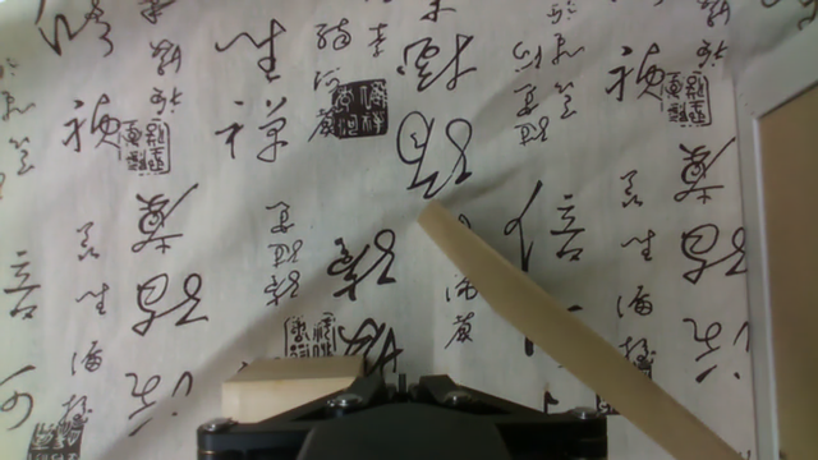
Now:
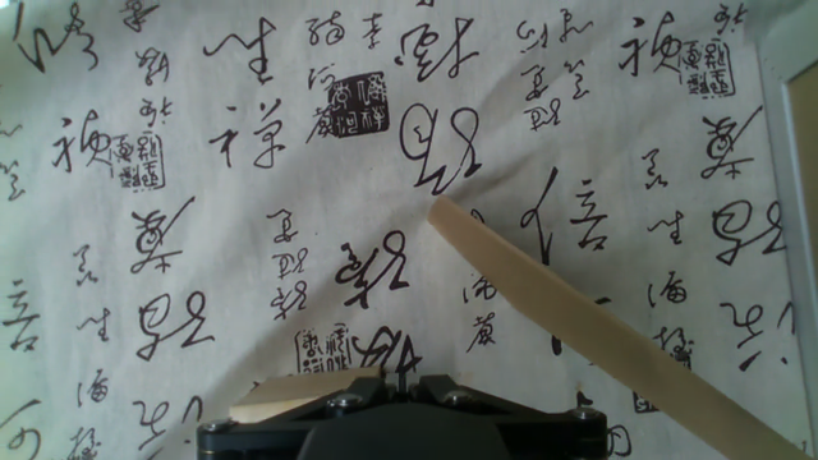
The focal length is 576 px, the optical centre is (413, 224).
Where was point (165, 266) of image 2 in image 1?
[165, 247]
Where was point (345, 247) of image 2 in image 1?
[339, 241]
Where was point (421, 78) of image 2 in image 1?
[420, 88]
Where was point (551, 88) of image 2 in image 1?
[541, 107]
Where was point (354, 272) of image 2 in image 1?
[345, 266]
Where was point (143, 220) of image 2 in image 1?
[147, 202]
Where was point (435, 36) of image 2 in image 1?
[436, 49]
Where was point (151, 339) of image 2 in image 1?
[147, 315]
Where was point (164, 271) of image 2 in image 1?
[164, 252]
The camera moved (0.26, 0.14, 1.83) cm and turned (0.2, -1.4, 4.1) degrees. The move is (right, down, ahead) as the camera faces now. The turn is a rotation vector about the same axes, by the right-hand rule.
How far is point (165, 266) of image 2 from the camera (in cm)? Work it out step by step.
Same point in image 1: (165, 247)
Lens distortion: small
Without the rotation = (165, 247) rotated by (-0.2, 1.4, -4.1) degrees = (184, 266)
Parallax in x = 184 - 165 = 19 px
Pixels from centre = 184 - 413 = -229 px
Depth = (focal length × move right - pixels from centre × move ahead) / parallax = (576 × 0.26 - (-229) × 1.83) / 19 = (149.76 - (-419.07)) / 19 = 568.83 / 19 = 29.9 cm
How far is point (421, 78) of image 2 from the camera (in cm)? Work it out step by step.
Same point in image 1: (420, 88)
Lens distortion: small
Without the rotation = (420, 88) rotated by (-0.2, 1.4, -4.1) degrees = (424, 89)
Parallax in y = 89 - 78 = 11 px
Pixels from centre = 89 - 224 = -135 px
Depth = (focal length × move down - pixels from centre × move ahead) / parallax = (576 × 0.14 - (-135) × 1.83) / 11 = (80.64 - (-247.05)) / 11 = 327.69 / 11 = 29.8 cm
